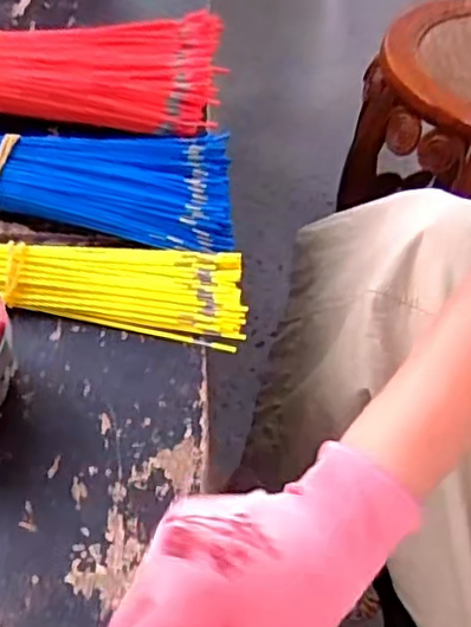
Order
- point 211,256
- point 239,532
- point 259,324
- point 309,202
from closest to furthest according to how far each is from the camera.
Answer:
1. point 239,532
2. point 211,256
3. point 259,324
4. point 309,202

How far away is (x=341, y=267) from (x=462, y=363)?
241 mm

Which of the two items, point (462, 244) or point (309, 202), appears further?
point (309, 202)

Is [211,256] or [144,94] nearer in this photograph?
[211,256]

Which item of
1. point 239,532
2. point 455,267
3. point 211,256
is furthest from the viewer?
point 455,267

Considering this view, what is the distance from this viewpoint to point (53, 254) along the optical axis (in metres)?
0.450

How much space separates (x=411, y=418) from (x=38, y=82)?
0.363m

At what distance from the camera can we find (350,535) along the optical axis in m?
0.290

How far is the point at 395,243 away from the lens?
539 millimetres

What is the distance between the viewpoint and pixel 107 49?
1.788ft

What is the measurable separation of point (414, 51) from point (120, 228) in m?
0.665

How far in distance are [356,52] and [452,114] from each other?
3.437ft

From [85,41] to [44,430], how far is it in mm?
306

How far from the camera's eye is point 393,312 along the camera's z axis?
0.518 m

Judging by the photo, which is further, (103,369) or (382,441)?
(103,369)

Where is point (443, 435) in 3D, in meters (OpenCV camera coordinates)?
(0.099, 0.059, 0.342)

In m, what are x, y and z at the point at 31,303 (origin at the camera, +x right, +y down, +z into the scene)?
(-0.125, -0.006, 0.436)

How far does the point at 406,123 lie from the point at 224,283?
587mm

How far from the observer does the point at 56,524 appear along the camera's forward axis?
0.355m

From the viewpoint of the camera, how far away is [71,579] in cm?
33.8

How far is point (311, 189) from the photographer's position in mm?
1332

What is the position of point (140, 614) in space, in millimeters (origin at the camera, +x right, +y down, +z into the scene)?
(-37, 116, 266)

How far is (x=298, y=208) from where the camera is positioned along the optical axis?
52.70 inches
